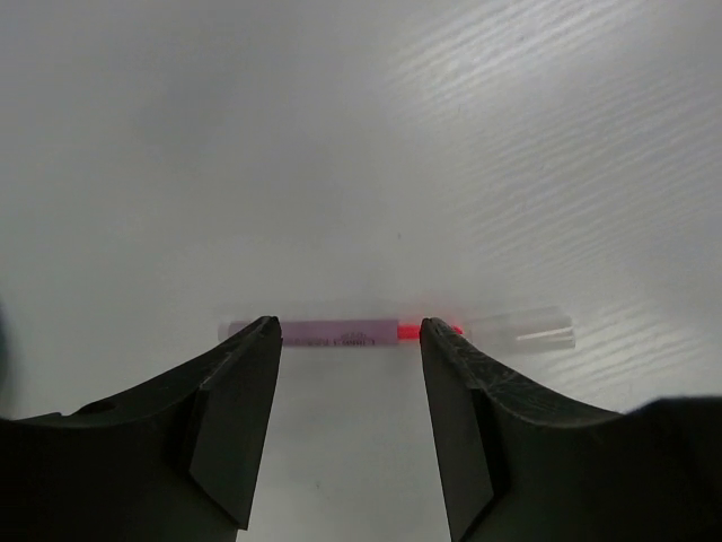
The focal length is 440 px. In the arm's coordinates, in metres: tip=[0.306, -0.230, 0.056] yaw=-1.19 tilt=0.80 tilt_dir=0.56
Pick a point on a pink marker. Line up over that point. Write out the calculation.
Pink marker: at (339, 332)
Spot straight below the gripper: (366, 306)
Offset right in the picture ~ -0.011 m
Offset up in the picture ~ -0.012 m
Picture right, in the arm's axes = (cos(yaw), sin(yaw)) = (cos(-1.19), sin(-1.19)) = (0.372, -0.928)
Picture up, in the arm's axes = (-sin(yaw), cos(yaw)) = (0.928, 0.372)
Move = offset right * picture right + offset up * picture up = -0.011 * (0.372, -0.928) + (-0.012) * (0.928, 0.372) = (-0.015, 0.006) m
New position = tip + move = (0.306, -0.230) + (-0.015, 0.006) = (0.291, -0.224) m
Length of the move = sqrt((-0.015)**2 + 0.006**2) = 0.016 m
Lined up already (within 0.02 m)? 0.016 < 0.02, so yes
